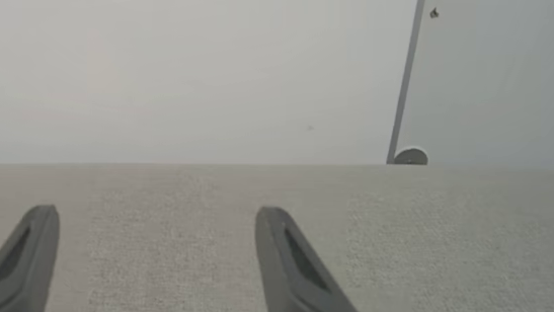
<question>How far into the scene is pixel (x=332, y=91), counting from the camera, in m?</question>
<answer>0.616</answer>
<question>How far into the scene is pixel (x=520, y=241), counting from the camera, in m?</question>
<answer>0.371</answer>
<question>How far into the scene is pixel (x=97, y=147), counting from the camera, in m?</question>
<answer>0.596</answer>
